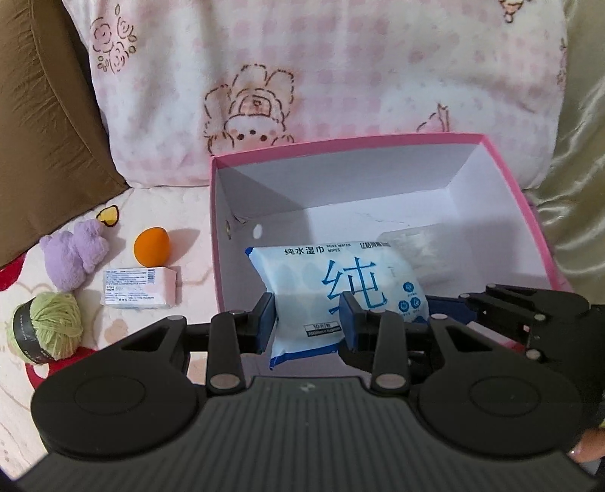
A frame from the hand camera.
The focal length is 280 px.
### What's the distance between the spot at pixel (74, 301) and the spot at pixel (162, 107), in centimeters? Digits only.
24.3

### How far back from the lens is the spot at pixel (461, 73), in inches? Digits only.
9.6

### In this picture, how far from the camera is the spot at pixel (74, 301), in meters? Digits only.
0.238

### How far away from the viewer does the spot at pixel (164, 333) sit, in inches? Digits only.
3.3

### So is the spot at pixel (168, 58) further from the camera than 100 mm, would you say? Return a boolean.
True

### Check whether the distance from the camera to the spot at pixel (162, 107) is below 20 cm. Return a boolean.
False

